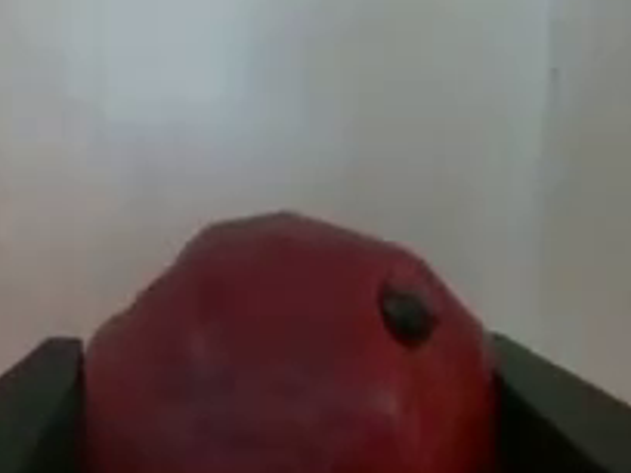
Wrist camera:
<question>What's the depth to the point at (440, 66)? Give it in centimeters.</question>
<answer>Maybe 12.3 cm.</answer>
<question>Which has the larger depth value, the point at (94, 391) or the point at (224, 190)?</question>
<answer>The more distant is the point at (224, 190).</answer>
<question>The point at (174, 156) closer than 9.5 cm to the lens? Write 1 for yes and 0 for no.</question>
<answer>0</answer>
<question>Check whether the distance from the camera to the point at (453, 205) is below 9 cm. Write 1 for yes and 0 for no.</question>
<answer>0</answer>
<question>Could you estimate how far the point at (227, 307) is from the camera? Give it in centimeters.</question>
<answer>It's 8.7 cm away.</answer>
